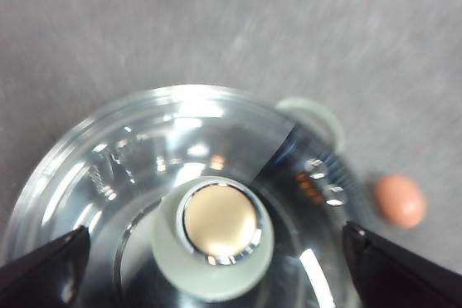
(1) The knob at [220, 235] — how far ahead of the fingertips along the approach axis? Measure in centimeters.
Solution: 5.2 centimeters more.
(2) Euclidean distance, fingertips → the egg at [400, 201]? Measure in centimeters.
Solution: 32.7 centimeters in a straight line.
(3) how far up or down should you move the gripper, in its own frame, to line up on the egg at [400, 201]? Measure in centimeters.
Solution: You'd move 10.8 centimeters down.
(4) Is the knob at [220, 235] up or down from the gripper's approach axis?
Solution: Go down.
